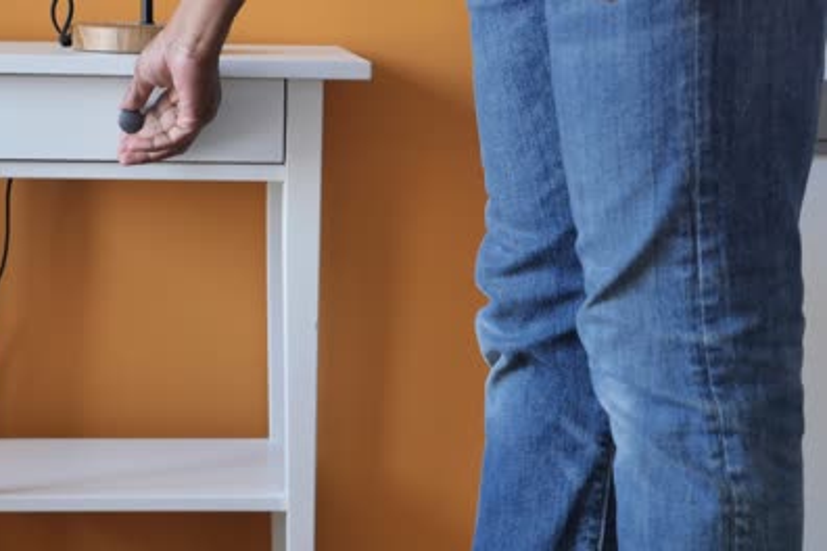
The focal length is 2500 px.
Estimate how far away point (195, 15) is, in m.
1.845
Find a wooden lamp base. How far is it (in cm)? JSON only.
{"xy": [113, 38], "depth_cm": 239.1}
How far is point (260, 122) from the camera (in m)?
2.381
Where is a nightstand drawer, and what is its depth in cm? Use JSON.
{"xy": [95, 120], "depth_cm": 237.0}
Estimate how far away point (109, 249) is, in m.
2.723
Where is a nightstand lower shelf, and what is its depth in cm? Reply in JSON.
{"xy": [126, 476], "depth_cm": 253.2}
